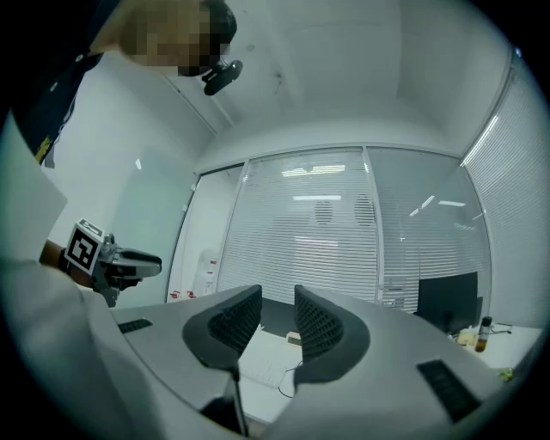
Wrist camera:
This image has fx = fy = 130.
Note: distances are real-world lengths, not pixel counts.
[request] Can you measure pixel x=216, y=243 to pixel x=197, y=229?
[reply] 1.6 feet
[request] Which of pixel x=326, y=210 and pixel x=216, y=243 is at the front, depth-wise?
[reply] Pixel x=326, y=210
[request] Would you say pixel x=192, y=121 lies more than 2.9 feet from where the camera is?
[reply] Yes
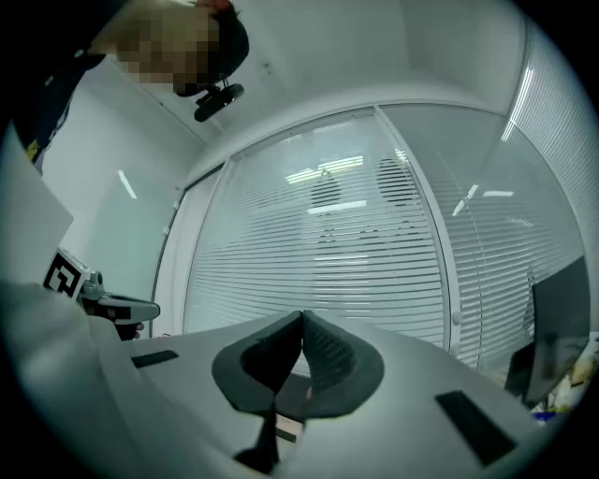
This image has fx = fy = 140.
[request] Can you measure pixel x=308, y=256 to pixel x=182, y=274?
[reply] 4.1 feet
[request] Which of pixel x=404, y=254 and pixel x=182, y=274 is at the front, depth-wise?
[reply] Pixel x=404, y=254
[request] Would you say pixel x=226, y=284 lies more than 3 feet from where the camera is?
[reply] No
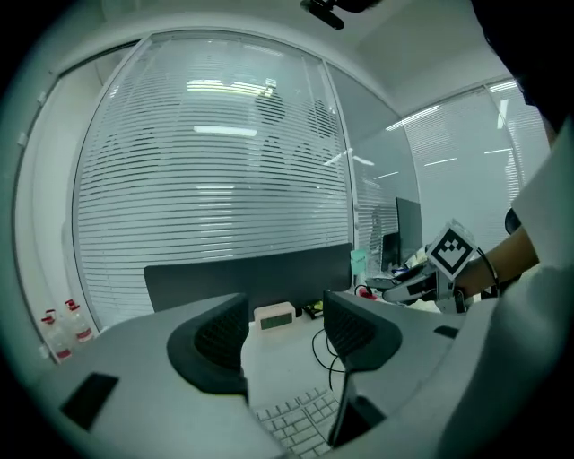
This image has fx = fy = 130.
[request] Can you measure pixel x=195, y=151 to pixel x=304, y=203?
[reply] 1.6 feet
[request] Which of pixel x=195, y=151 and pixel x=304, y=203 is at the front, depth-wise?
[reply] Pixel x=195, y=151
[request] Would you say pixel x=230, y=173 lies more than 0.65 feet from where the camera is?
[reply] Yes
